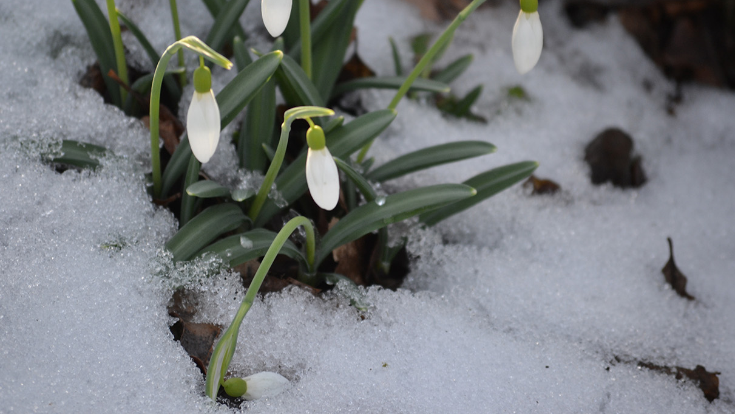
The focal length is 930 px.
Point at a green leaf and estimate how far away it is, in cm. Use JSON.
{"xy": [388, 214], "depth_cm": 25.8}
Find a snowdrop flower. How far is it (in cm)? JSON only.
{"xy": [203, 117], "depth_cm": 21.6}
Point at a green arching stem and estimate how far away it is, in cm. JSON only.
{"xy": [459, 21], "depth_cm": 26.1}
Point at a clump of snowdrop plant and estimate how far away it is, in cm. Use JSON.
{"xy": [306, 101], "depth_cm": 27.7}
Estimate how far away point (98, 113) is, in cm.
28.1
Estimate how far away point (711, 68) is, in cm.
40.1
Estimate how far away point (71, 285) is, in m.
0.240
